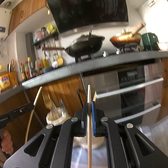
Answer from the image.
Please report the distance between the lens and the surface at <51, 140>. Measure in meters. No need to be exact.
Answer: The depth is 0.05 m.
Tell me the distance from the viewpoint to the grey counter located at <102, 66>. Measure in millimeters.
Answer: It's roughly 380 mm from the lens.
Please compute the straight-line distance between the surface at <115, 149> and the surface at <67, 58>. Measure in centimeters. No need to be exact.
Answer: roughly 102 cm
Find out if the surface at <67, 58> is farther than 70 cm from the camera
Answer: yes
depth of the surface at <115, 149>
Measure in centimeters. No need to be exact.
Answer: Close to 4 cm.
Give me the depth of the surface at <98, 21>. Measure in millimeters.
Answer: About 706 mm.
